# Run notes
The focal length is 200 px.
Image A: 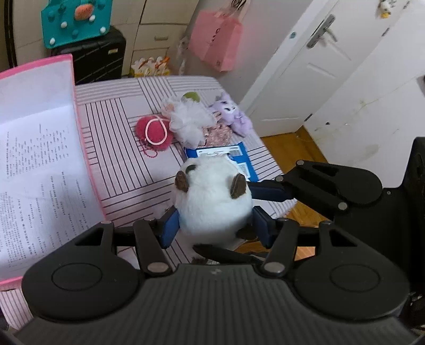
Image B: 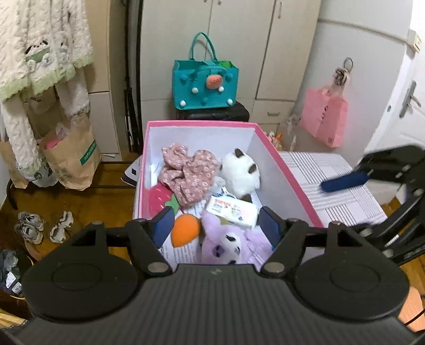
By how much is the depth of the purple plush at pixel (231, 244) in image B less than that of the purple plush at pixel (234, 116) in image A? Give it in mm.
174 mm
